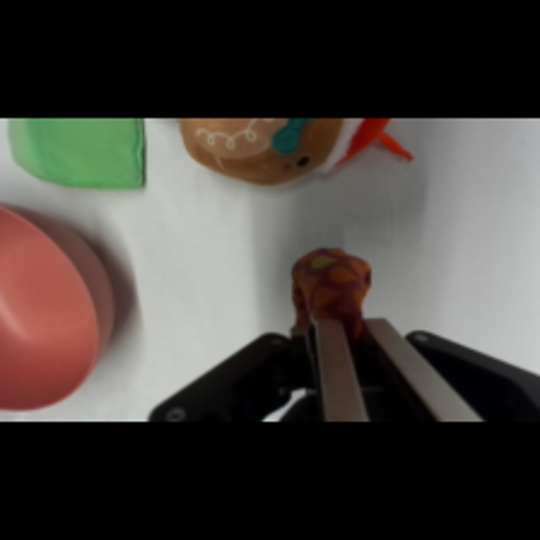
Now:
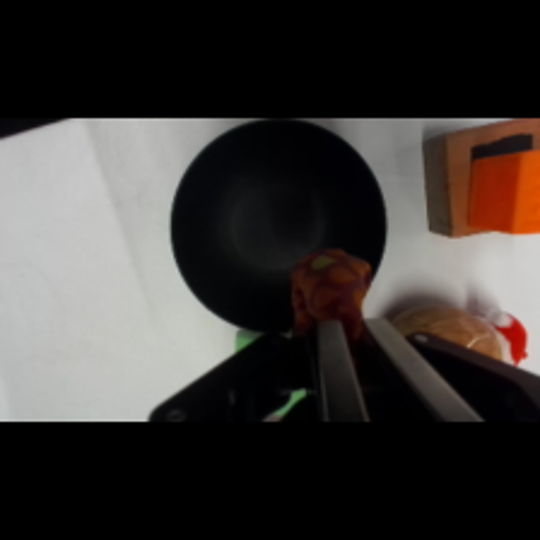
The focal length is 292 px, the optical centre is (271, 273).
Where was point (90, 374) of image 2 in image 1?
out of view
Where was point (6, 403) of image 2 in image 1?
out of view
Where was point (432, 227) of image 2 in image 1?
out of view
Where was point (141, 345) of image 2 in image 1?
out of view
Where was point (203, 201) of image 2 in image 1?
out of view
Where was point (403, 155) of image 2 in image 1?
out of view
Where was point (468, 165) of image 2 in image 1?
out of view
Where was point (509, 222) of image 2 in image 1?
out of view
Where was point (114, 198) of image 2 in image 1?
out of view
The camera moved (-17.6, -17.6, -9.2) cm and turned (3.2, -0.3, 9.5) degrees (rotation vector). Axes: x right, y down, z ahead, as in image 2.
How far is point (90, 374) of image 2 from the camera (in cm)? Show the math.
Match in image 1: out of view, so can't triangulate
Estimated depth ≈ 33.9 cm
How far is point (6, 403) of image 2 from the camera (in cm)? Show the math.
Match in image 1: out of view, so can't triangulate
Estimated depth ≈ 35.1 cm
